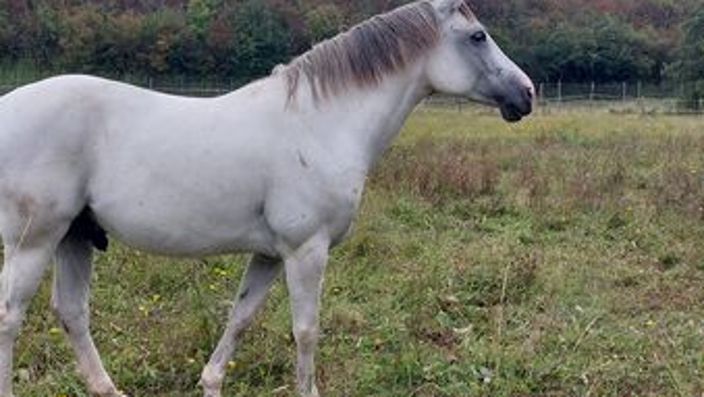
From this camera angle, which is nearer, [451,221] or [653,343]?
[653,343]

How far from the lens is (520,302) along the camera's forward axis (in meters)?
5.95

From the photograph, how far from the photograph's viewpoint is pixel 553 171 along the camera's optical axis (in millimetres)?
11762

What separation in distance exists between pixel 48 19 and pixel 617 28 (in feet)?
127

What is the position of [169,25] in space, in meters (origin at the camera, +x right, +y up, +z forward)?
(-11.46, 10.86, 49.09)

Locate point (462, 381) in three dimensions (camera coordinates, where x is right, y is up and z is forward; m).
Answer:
(0.62, -1.03, 4.40)

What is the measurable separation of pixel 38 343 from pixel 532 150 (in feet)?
38.1

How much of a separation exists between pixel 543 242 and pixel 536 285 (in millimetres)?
1863

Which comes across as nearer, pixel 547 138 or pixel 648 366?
pixel 648 366

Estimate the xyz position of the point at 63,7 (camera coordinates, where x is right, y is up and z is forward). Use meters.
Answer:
(-19.52, 12.97, 53.07)

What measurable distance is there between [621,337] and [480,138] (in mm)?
12972

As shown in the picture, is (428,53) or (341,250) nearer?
(428,53)

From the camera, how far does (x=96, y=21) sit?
4980 cm

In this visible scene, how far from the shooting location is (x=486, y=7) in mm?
54613

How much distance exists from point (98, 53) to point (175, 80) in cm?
529

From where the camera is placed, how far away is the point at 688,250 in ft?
23.8

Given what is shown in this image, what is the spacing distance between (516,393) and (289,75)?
211 cm

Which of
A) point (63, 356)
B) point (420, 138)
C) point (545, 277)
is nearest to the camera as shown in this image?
point (63, 356)

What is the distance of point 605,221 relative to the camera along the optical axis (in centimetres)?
855

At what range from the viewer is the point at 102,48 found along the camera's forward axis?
160 ft

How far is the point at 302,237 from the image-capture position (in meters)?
3.95

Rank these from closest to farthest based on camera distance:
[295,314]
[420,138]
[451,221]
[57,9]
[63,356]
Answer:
[295,314]
[63,356]
[451,221]
[420,138]
[57,9]

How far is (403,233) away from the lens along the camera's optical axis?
26.6ft
